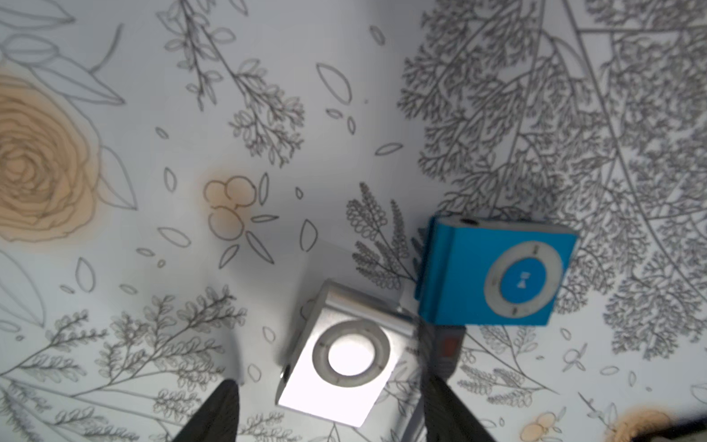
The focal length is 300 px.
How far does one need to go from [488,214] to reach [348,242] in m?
0.043

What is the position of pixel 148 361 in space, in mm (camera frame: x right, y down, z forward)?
(-65, 42, 91)

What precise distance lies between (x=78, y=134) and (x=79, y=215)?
0.020 m

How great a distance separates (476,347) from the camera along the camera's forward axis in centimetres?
11.1

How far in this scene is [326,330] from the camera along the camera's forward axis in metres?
0.085

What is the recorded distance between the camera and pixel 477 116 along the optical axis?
0.085m

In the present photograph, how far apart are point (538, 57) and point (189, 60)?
0.286 feet

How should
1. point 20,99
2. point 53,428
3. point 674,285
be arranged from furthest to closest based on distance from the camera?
point 674,285 → point 53,428 → point 20,99

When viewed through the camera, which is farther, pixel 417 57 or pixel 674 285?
pixel 674 285

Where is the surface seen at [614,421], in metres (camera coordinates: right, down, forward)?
(0.108, 0.079, 0.137)

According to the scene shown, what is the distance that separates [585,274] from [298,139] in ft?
0.339

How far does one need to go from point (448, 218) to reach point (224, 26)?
7.3 centimetres

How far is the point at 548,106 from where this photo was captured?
8.7cm

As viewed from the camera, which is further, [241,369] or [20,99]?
[241,369]

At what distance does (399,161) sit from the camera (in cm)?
8.5

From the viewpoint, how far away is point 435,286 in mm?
87

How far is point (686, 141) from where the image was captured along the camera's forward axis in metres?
0.098

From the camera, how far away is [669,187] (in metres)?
0.103

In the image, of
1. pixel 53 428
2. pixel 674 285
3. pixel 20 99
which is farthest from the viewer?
pixel 674 285

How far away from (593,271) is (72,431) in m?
0.183

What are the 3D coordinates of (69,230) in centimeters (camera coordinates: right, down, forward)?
(-7.6, 0.2, 7.4)

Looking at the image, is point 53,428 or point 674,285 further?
point 674,285

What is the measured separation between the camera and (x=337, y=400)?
0.305ft
